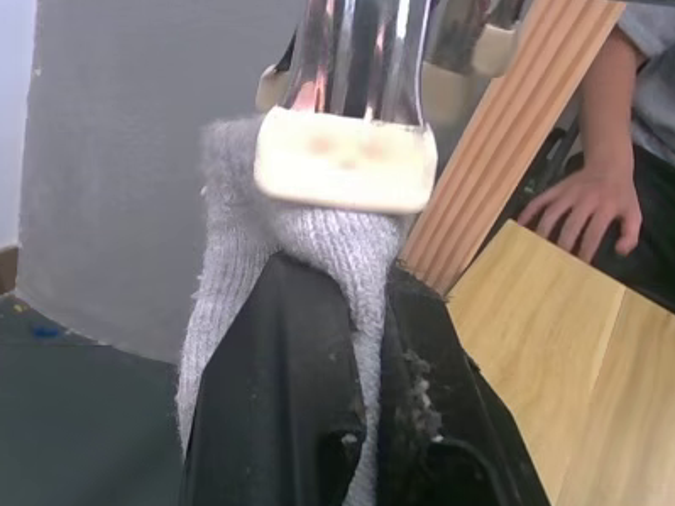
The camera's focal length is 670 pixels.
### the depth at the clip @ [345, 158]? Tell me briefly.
In camera coordinates, the clip @ [345, 158] has a depth of 7.6 cm.

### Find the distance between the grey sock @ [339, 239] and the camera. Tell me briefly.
In camera coordinates, the grey sock @ [339, 239] has a depth of 7.5 cm.

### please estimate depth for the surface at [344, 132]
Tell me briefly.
The distance between the lens and the surface at [344, 132] is 7.7 cm.

